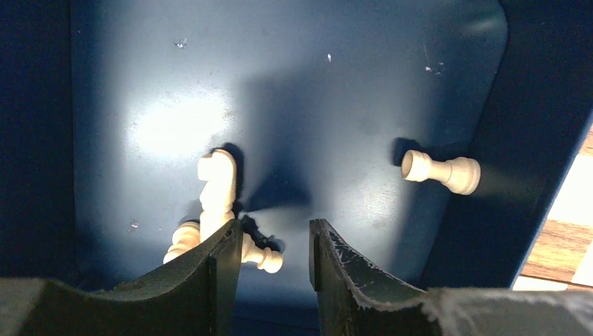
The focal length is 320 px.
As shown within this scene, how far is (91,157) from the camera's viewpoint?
152 mm

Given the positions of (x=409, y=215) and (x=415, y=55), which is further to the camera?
(x=409, y=215)

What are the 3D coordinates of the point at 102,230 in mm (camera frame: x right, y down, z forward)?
(-100, 32, 163)

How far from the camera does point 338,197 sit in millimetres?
159

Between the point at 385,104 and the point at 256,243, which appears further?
the point at 256,243

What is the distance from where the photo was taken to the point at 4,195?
114mm

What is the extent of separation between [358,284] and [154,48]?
0.413 feet

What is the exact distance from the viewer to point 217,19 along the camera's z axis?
13.5 centimetres

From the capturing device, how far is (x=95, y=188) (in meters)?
0.157

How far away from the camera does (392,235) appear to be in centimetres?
16.6

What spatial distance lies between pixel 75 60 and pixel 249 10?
0.079m

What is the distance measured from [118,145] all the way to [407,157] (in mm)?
134

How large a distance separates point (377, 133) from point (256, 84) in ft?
0.195

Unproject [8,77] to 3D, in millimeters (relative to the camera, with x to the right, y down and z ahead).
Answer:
(-97, -31, 108)

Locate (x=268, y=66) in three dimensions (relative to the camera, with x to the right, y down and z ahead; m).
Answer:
(-0.012, -0.044, 0.141)

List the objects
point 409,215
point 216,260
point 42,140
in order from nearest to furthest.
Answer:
point 216,260 → point 42,140 → point 409,215

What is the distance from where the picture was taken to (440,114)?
0.481ft

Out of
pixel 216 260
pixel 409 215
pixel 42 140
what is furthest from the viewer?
pixel 409 215

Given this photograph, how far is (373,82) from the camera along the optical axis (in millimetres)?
143

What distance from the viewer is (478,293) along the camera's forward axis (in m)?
0.033

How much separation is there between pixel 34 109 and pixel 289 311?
153 mm

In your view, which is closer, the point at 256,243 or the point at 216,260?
the point at 216,260

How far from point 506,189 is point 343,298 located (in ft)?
0.294
